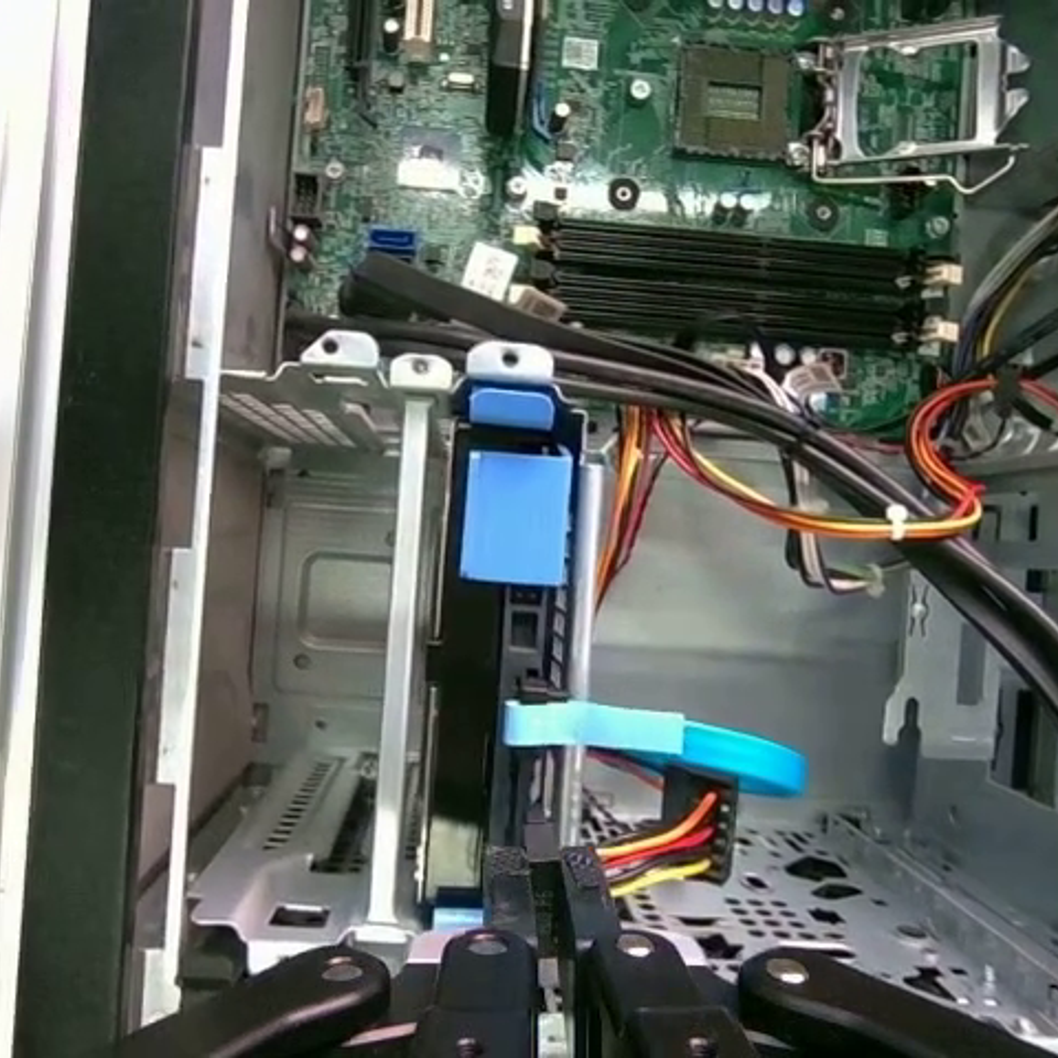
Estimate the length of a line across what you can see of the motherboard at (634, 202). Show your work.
Physical size ≈ 24.4 cm
Opposite edges: (291, 186), (954, 217)
Size in pixels = √((954 − 291)² + (217 − 186)²) = 664 px
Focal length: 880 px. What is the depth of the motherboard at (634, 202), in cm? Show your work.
Depth = focal length × physical size / size in pixels = 880 × 24.4 / 664 = 32.3 cm
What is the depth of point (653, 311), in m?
0.31
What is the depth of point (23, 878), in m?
0.15
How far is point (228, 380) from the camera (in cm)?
17.9
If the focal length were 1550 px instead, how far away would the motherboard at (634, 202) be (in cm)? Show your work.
Depth = focal length × physical size / size in pixels = 1550 × 24.4 / 664 = 57.0 cm
